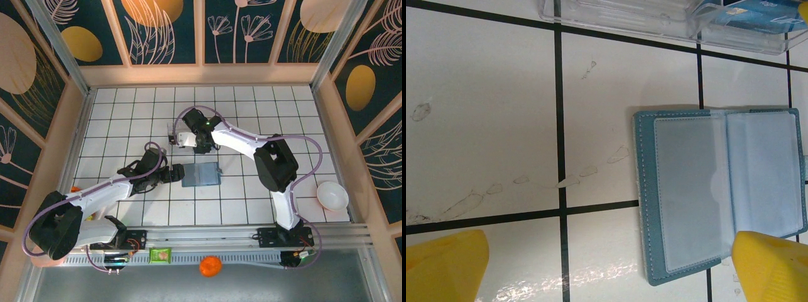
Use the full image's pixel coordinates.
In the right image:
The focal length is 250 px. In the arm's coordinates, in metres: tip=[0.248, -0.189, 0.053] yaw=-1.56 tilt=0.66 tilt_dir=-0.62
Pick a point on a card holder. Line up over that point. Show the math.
Card holder: at (701, 189)
Spot straight below the gripper: (574, 220)
Error right in the image ≈ 0.081 m
Error up in the image ≈ 0.014 m
Image right, in the arm's axes = (cos(yaw), sin(yaw)) = (cos(-1.56), sin(-1.56)) = (0.011, -1.000)
Image up, in the arm's axes = (-sin(yaw), cos(yaw)) = (1.000, 0.011)
Move = error right * image right + error up * image up = 0.081 * (0.011, -1.000) + 0.014 * (1.000, 0.011) = (0.015, -0.081) m
Goal = tip + move = (0.248, -0.189) + (0.015, -0.081) = (0.263, -0.270) m
Length of the move = sqrt(0.015^2 + (-0.081)^2) = 0.082 m
Lined up before moving (within 0.02 m)? 0.082 >= 0.02, so no
